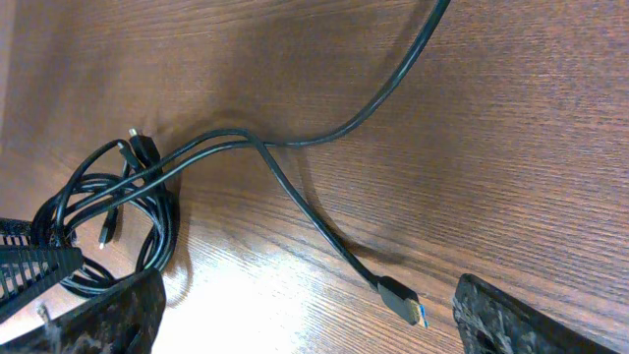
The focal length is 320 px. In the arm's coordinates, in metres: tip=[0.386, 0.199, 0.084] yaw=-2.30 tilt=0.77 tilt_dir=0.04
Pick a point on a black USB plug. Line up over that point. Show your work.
Black USB plug: pixel (400, 299)
Spot straight below the gripper: (408, 255)
Error right in the picture: about 0.003 m
Error up in the picture: about -0.018 m
Picture right, in the arm's axes = (cos(yaw), sin(yaw)) = (cos(-2.30), sin(-2.30)) = (-0.666, -0.746)
Picture up, in the arm's axes = (-sin(yaw), cos(yaw)) = (0.746, -0.666)
Move = error right * picture right + error up * picture up = 0.003 * (-0.666, -0.746) + (-0.018) * (0.746, -0.666) = (-0.015, 0.010) m
Target = tip + move = (0.386, 0.199) + (-0.015, 0.010) = (0.371, 0.209) m
Distance to move = sqrt((-0.015)^2 + 0.010^2) = 0.018 m
Already lined up (within 0.02 m)? 0.018 < 0.02, so yes
